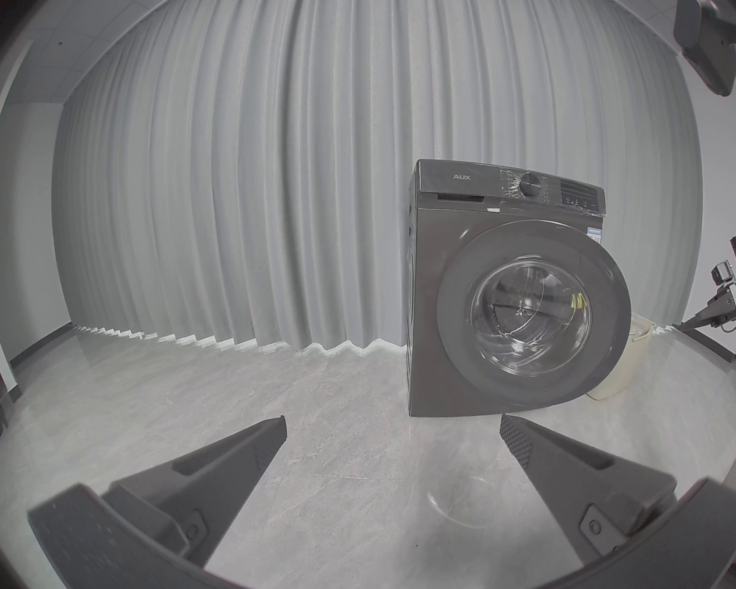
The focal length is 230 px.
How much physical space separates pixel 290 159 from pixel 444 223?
2.842 feet

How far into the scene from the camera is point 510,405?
687 millimetres

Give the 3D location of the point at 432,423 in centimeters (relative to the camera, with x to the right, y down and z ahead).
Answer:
(22.8, 46.7, 72.8)

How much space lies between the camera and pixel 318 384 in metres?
0.981

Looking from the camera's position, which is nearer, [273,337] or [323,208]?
[323,208]

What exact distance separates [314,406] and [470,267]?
0.770 meters

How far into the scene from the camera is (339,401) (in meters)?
0.873

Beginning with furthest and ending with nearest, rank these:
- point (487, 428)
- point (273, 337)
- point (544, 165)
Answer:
point (273, 337), point (544, 165), point (487, 428)

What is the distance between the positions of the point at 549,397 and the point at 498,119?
1263mm

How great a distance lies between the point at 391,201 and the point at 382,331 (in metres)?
0.680

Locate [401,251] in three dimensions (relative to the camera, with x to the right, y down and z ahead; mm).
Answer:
(155, -205, 1052)

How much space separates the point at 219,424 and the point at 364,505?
0.636 meters

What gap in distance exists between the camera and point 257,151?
98.8 centimetres

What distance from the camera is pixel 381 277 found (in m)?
1.145

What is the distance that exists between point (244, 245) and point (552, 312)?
4.461ft

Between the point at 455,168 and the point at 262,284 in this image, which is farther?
the point at 262,284

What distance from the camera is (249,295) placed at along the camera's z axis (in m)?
1.192

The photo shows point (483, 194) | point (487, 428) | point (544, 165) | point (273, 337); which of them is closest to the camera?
point (483, 194)

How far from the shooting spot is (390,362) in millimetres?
1128

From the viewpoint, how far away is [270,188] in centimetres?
100.8

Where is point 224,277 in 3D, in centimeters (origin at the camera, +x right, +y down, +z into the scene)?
(-80.5, -10.1, 116.9)

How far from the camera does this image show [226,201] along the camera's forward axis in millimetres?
1066

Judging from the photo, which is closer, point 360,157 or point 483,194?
point 483,194
